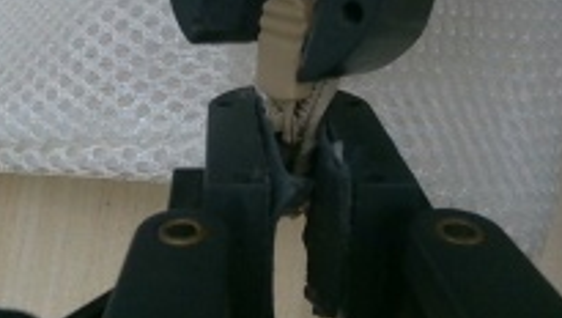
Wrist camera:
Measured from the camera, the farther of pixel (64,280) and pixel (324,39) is pixel (64,280).
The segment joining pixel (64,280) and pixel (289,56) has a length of 11.2cm.
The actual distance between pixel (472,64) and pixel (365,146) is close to 8.5cm.
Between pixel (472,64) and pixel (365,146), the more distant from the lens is pixel (472,64).
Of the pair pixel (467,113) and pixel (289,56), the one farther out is pixel (467,113).
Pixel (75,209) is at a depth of 17.0cm.
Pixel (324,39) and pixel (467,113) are 8.9cm apart.
